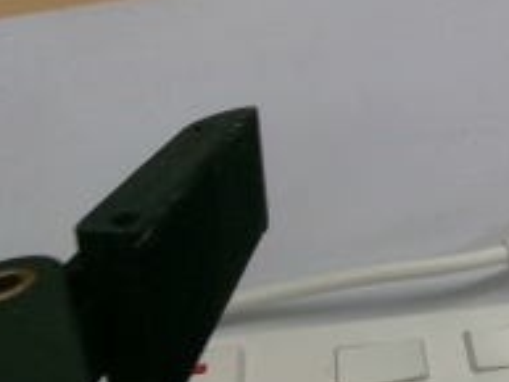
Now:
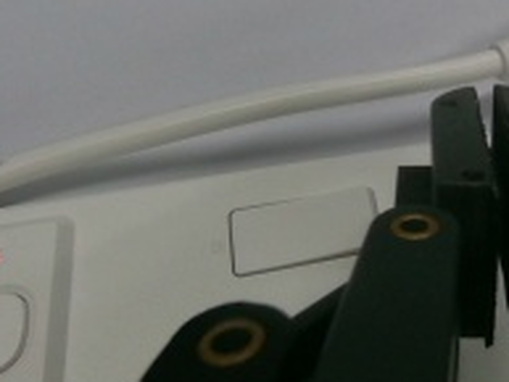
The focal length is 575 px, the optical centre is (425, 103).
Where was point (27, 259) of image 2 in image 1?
[222, 371]
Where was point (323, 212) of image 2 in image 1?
[391, 352]
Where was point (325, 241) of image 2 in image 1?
[393, 371]
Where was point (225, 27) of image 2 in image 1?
[324, 215]
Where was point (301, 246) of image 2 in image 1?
[378, 374]
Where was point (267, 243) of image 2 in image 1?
[358, 371]
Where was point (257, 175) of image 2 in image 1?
[352, 325]
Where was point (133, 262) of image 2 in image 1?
[280, 377]
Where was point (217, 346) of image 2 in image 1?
on the gripper
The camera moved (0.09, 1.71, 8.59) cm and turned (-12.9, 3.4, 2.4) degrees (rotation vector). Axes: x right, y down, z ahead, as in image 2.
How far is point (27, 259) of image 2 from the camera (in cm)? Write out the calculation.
Match in image 1: (222, 371)
Lens distortion: small
Corrected for the turn = (222, 371) rotated by (12.9, -3.4, -2.4) degrees = (208, 238)
Shift in x = 208 − 27 = 181 px
Pixels from centre = 208 − 425 = -217 px
Depth = (focal length × move right − pixels from centre × move ahead) / shift = (575 × 0.09 − (-217) × 8.59) / 181 = (51.75 − (-1864.03)) / 181 = 1915.78 / 181 = 10.6 cm
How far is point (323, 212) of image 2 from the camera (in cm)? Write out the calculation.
Match in image 1: (391, 352)
Lens distortion: small
Corrected for the turn = (391, 352) rotated by (12.9, -3.4, -2.4) degrees = (367, 212)
Shift in x = 367 − 323 = 44 px
Pixels from centre = 367 − 425 = -58 px
Depth = (focal length × move right − pixels from centre × move ahead) / shift = (575 × 0.09 − (-58) × 8.59) / 44 = (51.75 − (-498.22)) / 44 = 549.97 / 44 = 12.5 cm
